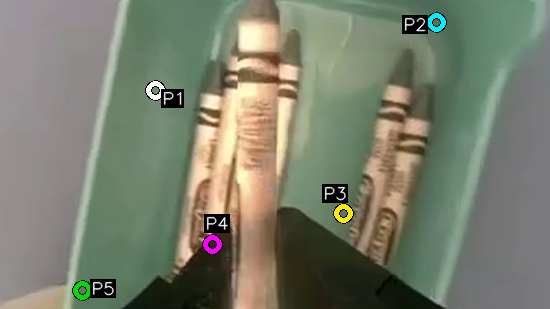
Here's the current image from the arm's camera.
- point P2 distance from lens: 18 cm
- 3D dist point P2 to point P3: 7 cm
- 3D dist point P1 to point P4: 9 cm
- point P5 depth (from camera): 15 cm
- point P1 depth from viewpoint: 17 cm
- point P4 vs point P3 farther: point P3
